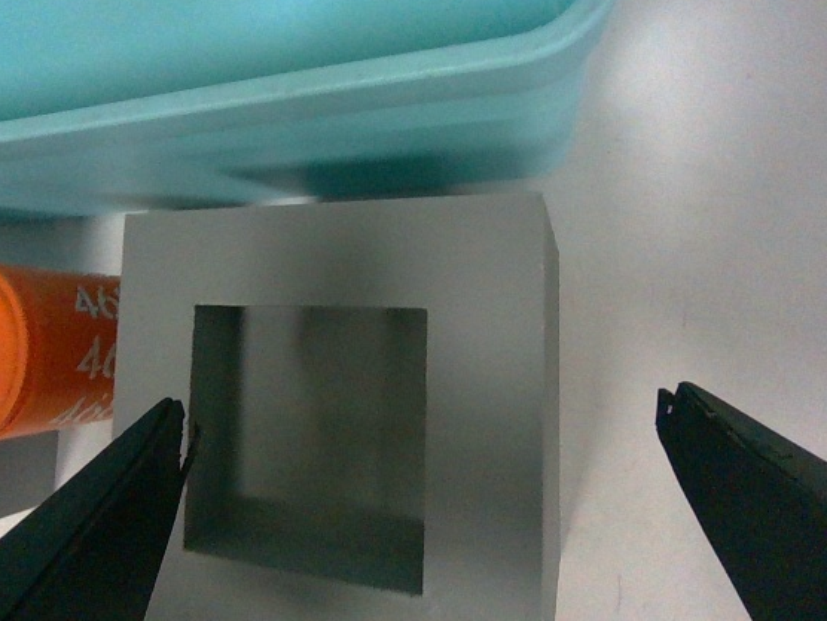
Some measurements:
- In which lateral direction, left or right, does the cylinder at (9, 346) sit relative to the gripper? Answer in a sentence.
- The cylinder at (9, 346) is positioned to the gripper's left.
- Give the along-axis distance from the fingertip plane to the cylinder at (9, 346). Give it in centimeters. Answer in a sentence.
- The cylinder at (9, 346) lies ahead of the gripper tips, along the gripper axis, by 4.0 centimeters.
